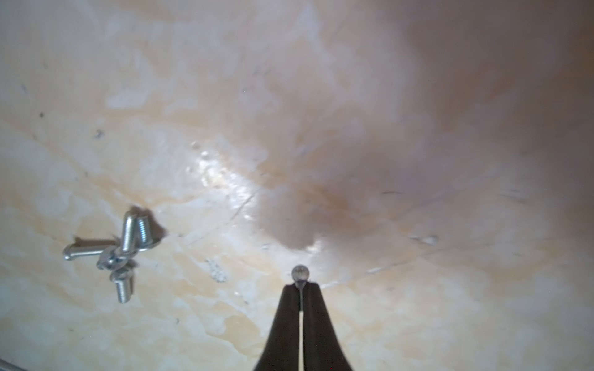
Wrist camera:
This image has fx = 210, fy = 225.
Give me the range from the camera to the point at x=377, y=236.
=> About 111 mm from the camera.
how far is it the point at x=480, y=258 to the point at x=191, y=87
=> About 167 mm, straight-line.
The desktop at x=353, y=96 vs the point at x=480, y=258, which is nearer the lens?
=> The desktop at x=353, y=96, it seems.
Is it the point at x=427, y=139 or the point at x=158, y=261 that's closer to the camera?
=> The point at x=427, y=139, it seems.
